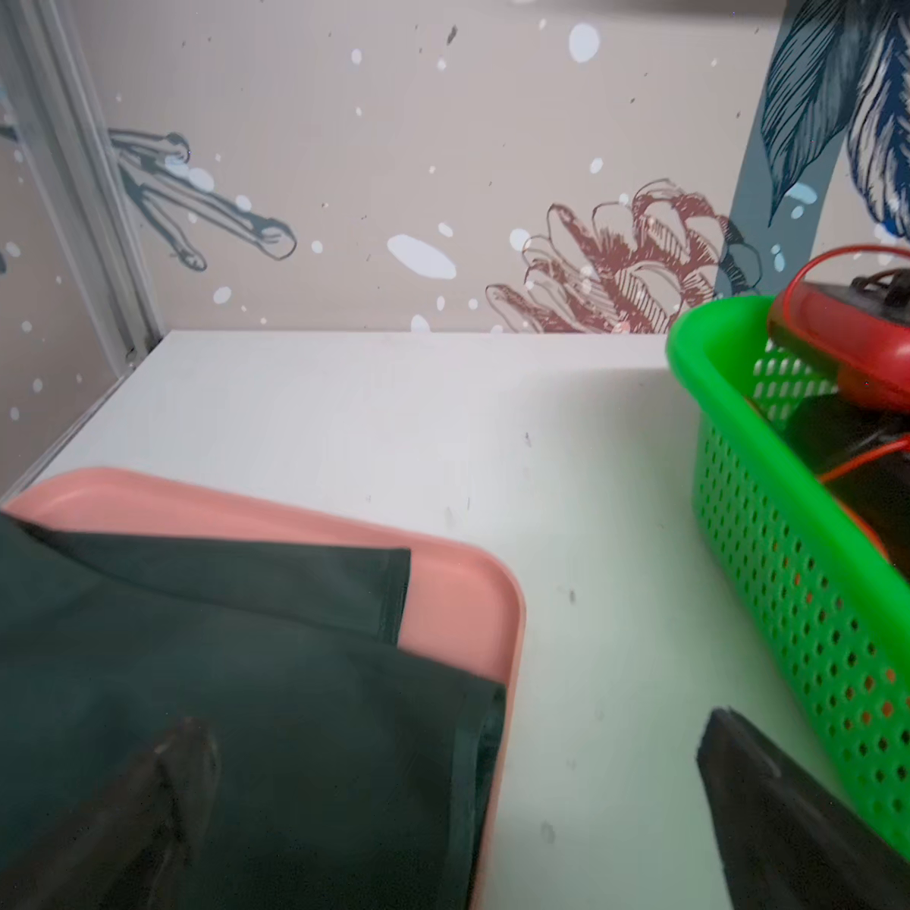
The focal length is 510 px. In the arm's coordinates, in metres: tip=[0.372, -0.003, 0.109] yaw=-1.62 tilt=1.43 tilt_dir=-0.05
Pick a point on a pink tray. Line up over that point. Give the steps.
Pink tray: at (453, 586)
Going straight down, the gripper lands at: (454, 898)
Error right in the image: about -0.001 m
Error up in the image: about 0.110 m
Image right, in the arm's axes = (cos(yaw), sin(yaw)) = (cos(-1.62), sin(-1.62)) = (-0.049, -0.999)
Image up, in the arm's axes = (-sin(yaw), cos(yaw)) = (0.999, -0.049)
Move = error right * image right + error up * image up = -0.001 * (-0.049, -0.999) + 0.110 * (0.999, -0.049) = (0.110, -0.004) m
Target = tip + move = (0.372, -0.003) + (0.110, -0.004) = (0.482, -0.007) m
Length of the move = sqrt(0.110^2 + (-0.004)^2) = 0.110 m
Lined up before moving (within 0.02 m)? 0.110 >= 0.02, so no
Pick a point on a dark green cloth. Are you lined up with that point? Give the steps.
Dark green cloth: at (117, 662)
Going straight down, the gripper lands at: (454, 898)
Error right in the image: about -0.125 m
Error up in the image: about 0.063 m
Image right, in the arm's axes = (cos(yaw), sin(yaw)) = (cos(-1.62), sin(-1.62)) = (-0.049, -0.999)
Image up, in the arm's axes = (-sin(yaw), cos(yaw)) = (0.999, -0.049)
Move = error right * image right + error up * image up = -0.125 * (-0.049, -0.999) + 0.063 * (0.999, -0.049) = (0.069, 0.122) m
Target = tip + move = (0.372, -0.003) + (0.069, 0.122) = (0.441, 0.119) m
Length of the move = sqrt(0.069^2 + 0.122^2) = 0.140 m
Lined up (within 0.02 m)? 0.140 >= 0.02, so no
